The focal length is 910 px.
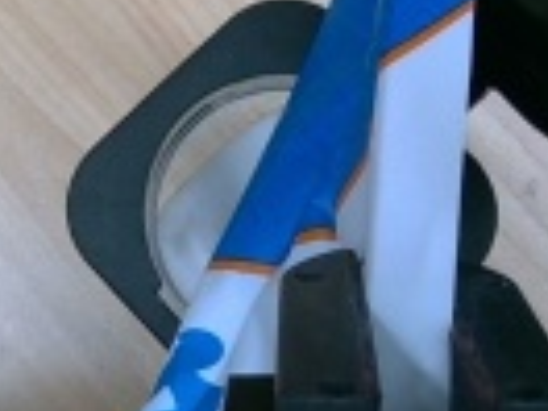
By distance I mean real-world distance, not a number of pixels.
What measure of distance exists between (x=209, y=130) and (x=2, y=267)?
0.363ft

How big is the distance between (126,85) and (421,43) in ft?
0.629

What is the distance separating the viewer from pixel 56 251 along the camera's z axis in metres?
0.273

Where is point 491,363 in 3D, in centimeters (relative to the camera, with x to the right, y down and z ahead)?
(2.0, 1.5, 8.1)

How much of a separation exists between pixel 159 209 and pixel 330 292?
0.327 feet

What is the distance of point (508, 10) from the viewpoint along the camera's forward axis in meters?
0.156

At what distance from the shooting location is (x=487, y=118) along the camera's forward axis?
0.887 ft

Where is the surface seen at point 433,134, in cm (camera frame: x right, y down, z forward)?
(1.7, -0.7, 9.5)

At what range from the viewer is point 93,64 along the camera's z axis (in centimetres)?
27.9

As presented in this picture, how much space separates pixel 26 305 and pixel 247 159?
0.109 meters

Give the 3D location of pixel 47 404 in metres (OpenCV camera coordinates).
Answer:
(-0.067, 0.060, 0.267)

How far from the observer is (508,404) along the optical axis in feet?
0.246

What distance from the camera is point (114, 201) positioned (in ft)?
0.623

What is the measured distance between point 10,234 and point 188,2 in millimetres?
88

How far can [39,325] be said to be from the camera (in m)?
0.270

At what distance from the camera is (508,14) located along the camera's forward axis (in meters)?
0.157

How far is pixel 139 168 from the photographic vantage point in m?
0.191
